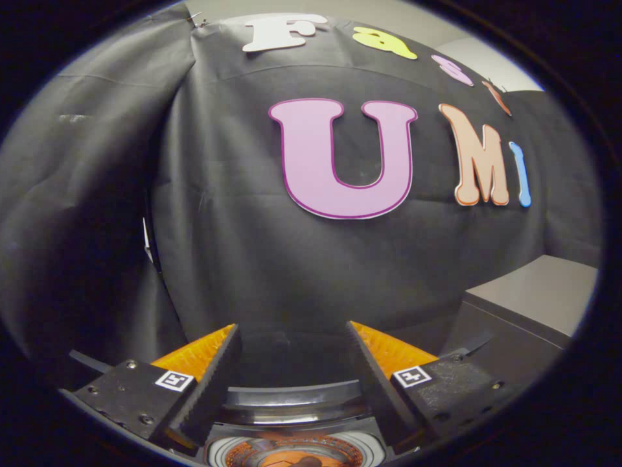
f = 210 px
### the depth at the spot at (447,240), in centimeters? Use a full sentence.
The depth of the spot at (447,240) is 39.4 cm.

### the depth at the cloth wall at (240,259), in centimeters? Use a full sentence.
The depth of the cloth wall at (240,259) is 34.5 cm.

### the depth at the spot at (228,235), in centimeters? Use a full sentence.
The depth of the spot at (228,235) is 33.7 cm.

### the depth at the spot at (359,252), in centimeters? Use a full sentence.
The depth of the spot at (359,252) is 36.9 cm.

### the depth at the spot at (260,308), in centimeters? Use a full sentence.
The depth of the spot at (260,308) is 35.9 cm.

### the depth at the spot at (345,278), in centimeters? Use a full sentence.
The depth of the spot at (345,278) is 37.2 cm.

